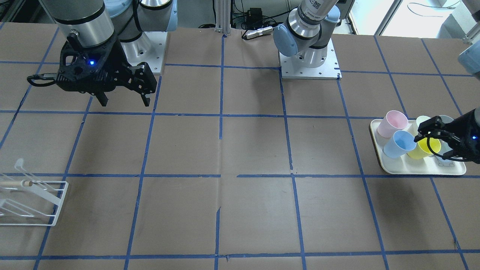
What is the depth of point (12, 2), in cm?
230.2
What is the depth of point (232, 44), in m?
1.161
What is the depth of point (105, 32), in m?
0.407
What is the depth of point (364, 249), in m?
0.760
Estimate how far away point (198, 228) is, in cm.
77.0
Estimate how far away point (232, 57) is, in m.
1.118
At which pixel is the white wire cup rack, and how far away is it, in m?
(24, 200), 0.776 m
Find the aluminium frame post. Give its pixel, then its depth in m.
(223, 13), 1.108 m
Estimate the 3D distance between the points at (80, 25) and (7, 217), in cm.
69.5
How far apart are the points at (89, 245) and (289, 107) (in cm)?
78.8
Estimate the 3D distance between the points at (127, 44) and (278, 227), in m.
0.855
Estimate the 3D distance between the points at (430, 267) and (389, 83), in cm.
69.1
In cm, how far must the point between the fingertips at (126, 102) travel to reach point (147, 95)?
6.5
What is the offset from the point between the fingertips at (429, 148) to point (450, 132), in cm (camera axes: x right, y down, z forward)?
-0.8, -4.3, -8.8
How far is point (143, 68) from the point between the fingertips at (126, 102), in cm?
12.0
